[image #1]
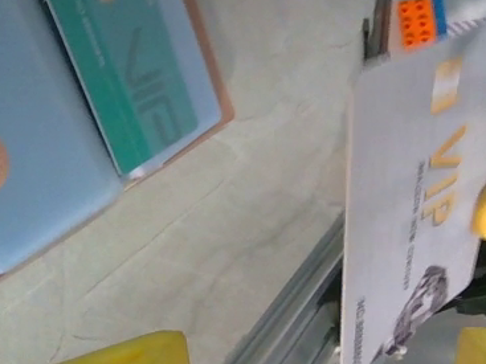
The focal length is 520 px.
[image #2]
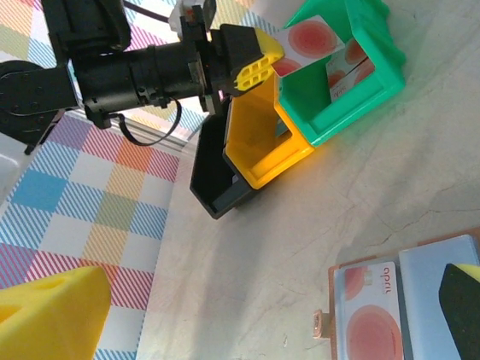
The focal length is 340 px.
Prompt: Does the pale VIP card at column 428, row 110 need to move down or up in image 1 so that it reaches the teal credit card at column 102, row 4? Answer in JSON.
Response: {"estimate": "up"}

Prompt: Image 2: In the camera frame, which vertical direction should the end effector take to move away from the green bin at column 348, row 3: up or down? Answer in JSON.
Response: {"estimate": "down"}

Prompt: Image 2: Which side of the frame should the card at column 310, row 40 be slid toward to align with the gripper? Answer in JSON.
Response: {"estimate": "left"}

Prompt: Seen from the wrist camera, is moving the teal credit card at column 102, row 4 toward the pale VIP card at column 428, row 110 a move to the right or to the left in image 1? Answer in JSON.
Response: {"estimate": "right"}

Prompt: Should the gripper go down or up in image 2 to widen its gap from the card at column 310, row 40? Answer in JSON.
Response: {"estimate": "down"}

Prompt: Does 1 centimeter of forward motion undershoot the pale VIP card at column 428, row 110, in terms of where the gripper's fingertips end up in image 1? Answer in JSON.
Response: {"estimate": true}

